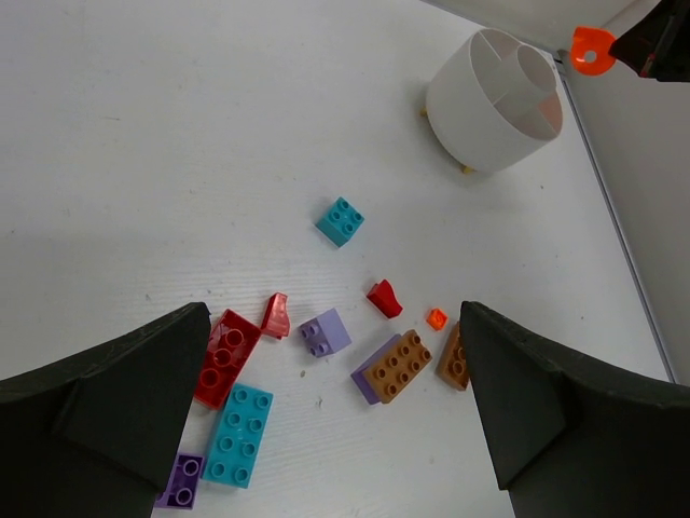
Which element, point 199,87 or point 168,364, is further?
point 199,87

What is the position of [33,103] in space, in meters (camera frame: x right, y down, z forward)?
(-0.232, -0.120, 0.308)

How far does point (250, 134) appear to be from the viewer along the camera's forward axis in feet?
1.282

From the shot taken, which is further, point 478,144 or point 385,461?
point 478,144

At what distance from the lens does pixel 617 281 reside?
622 millimetres

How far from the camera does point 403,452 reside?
0.364 metres

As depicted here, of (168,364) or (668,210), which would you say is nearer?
(168,364)

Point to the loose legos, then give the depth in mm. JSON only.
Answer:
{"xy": [399, 364], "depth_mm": 353}

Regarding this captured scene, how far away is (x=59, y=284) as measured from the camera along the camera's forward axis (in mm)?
280

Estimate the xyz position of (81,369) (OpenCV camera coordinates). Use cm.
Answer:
(-5.6, 2.2, 8.7)

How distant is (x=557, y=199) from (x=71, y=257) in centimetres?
60.0

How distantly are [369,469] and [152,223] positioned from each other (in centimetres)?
26.1

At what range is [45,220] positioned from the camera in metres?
0.287

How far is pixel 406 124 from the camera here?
50.2 cm

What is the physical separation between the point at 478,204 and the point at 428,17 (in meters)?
0.293

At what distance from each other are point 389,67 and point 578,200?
355mm

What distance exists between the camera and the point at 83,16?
0.348 m

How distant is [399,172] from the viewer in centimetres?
46.9
